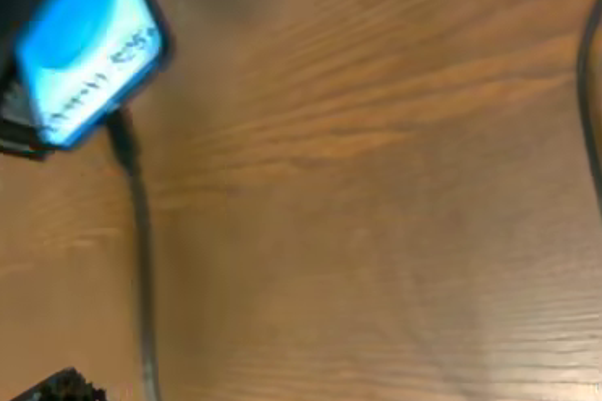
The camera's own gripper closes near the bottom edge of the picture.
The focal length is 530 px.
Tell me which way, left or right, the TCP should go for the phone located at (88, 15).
left
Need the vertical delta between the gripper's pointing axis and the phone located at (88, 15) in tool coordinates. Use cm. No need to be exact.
up by 5 centimetres
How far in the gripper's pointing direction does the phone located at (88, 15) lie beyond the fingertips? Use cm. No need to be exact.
16 centimetres
